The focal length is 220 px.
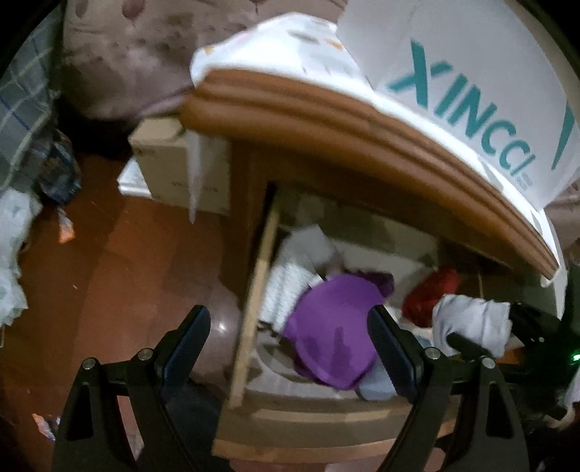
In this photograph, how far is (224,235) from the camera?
561 mm

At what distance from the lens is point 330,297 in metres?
0.190

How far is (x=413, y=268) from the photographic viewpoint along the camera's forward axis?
1.100 ft

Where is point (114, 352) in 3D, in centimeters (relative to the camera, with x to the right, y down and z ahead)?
(-42.4, 25.5, 37.5)

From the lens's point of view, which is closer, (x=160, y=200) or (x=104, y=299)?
(x=104, y=299)

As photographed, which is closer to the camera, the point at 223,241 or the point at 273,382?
the point at 273,382

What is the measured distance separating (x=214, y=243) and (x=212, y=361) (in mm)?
288

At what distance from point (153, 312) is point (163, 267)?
11.4 centimetres

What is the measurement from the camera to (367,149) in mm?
92

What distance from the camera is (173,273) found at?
49.2cm

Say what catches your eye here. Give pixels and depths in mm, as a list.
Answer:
- open drawer (250,305): 192 mm
- desk (362,120): 86 mm

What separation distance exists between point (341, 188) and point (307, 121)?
7.8cm

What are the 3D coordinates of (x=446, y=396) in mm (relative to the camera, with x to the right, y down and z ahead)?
(49, 46, 45)

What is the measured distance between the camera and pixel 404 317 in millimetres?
291

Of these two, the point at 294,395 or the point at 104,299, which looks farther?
the point at 104,299

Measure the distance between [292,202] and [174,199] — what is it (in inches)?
14.94

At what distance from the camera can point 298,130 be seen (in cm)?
8.8

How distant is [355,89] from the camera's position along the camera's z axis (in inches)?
3.64
